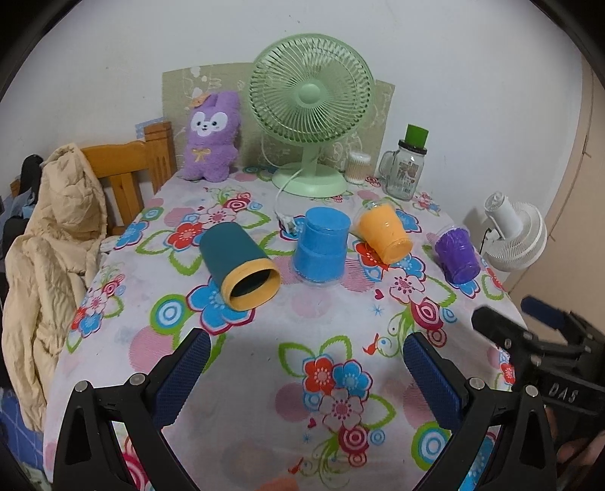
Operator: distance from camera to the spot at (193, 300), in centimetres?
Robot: 25.1 cm
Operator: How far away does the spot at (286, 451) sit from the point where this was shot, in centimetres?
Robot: 14.7 cm
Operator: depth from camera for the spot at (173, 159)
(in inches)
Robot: 20.1 in
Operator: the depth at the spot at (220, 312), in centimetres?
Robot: 24.4 cm
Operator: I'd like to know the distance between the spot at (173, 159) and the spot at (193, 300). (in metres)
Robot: 0.471 m
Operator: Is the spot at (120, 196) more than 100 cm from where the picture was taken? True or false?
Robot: false
